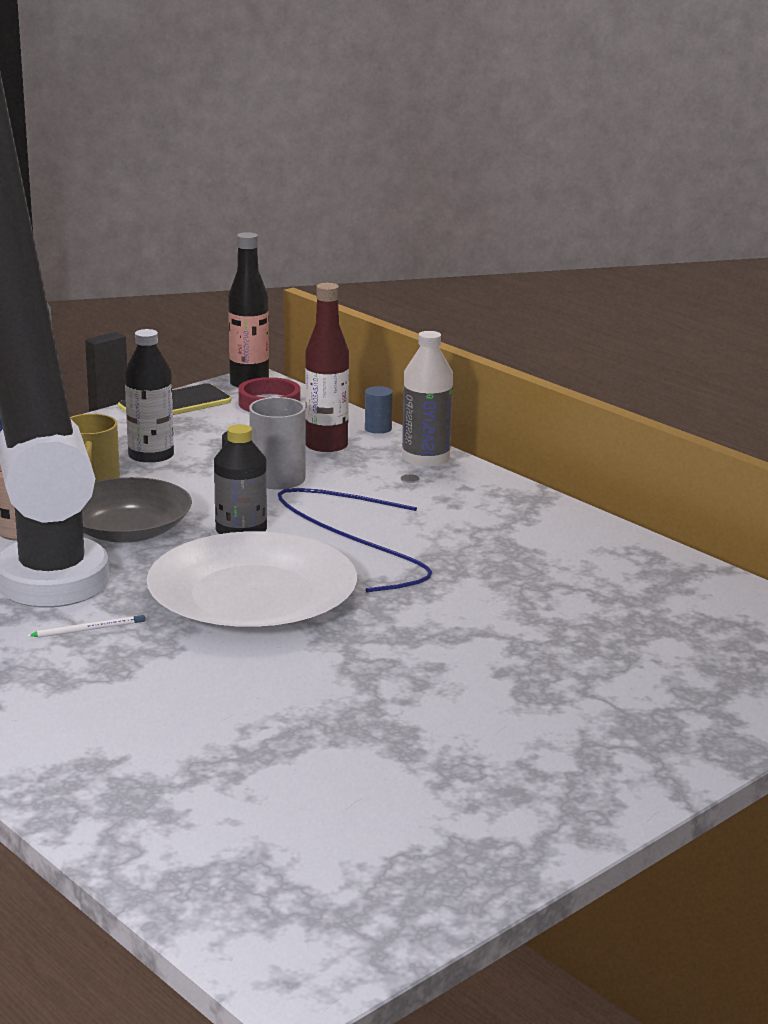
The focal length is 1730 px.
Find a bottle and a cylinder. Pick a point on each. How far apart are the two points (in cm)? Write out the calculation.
Bottle: at (149, 401), depth ≈ 232.9 cm
Cylinder: at (378, 409), depth ≈ 246.1 cm
Gap in the image plane ≈ 30.8 cm
Depth gap = 246.1 - 232.9 = 13.2 cm
Straight-line distance = √(gap in the image plane² + depth gap²) = √(30.8² + 13.2²) = 33.5 cm
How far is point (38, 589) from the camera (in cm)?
196.6
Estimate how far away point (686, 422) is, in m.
4.754
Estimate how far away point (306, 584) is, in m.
2.036
